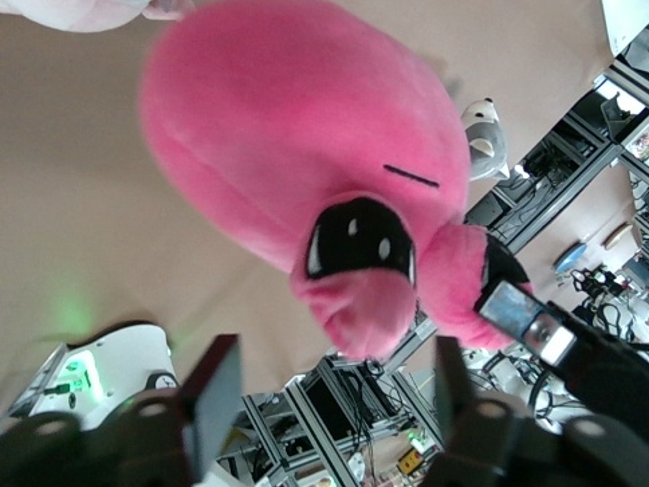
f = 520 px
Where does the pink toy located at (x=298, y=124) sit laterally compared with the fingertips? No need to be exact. left by 31 millimetres
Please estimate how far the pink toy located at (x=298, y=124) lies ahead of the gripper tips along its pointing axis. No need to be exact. 145 millimetres
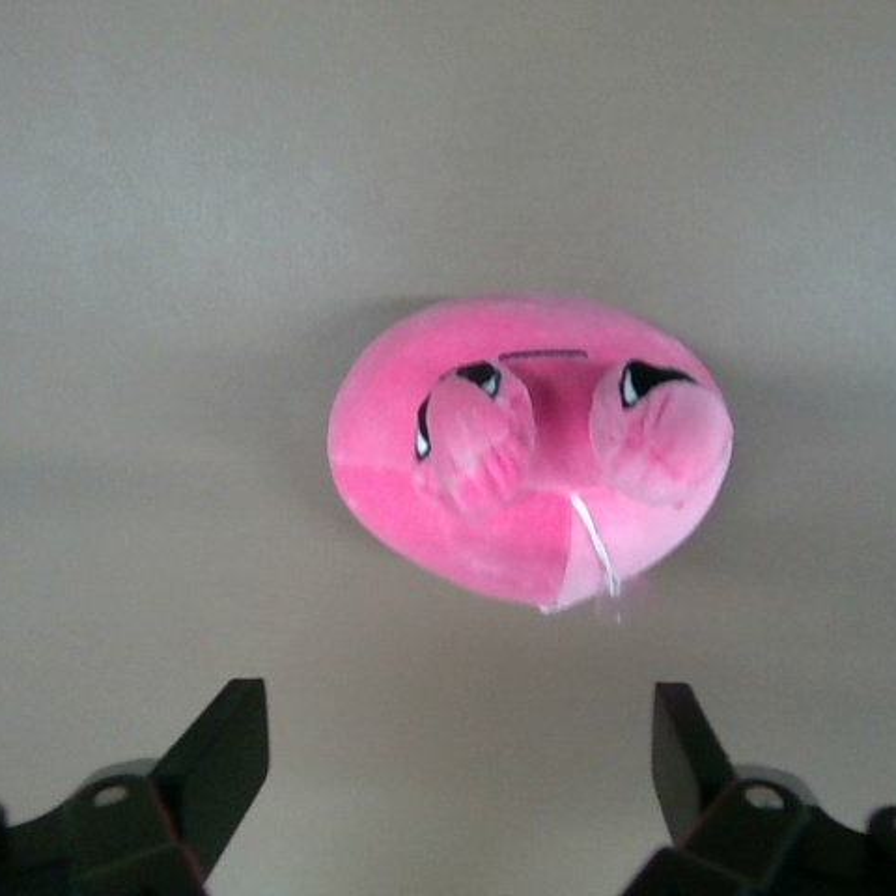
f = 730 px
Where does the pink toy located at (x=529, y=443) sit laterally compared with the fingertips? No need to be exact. right by 19 millimetres
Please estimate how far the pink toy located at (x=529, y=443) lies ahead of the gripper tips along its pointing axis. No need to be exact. 85 millimetres
